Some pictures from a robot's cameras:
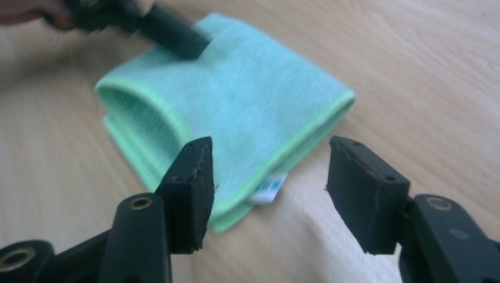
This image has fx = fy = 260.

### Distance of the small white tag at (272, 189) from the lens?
5.6 inches.

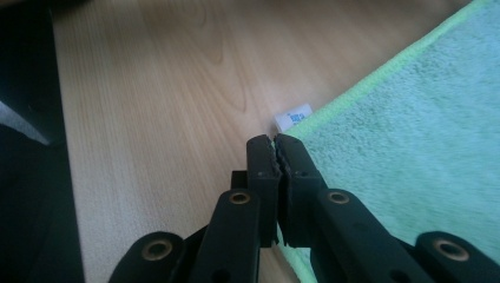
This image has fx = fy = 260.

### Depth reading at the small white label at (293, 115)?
5.8 inches or so.

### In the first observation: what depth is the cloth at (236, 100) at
Looks like 6.4 inches.

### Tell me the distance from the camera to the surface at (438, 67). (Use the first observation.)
Looks like 7.3 inches.

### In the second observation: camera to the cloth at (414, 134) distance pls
5.4 inches, roughly.

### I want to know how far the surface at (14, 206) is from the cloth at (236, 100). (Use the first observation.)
roughly 6.4 inches

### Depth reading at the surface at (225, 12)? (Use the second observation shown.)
About 7.3 inches.

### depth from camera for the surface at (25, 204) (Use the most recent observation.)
The depth is 5.1 inches.

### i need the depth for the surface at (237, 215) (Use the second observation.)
Approximately 2.5 inches.

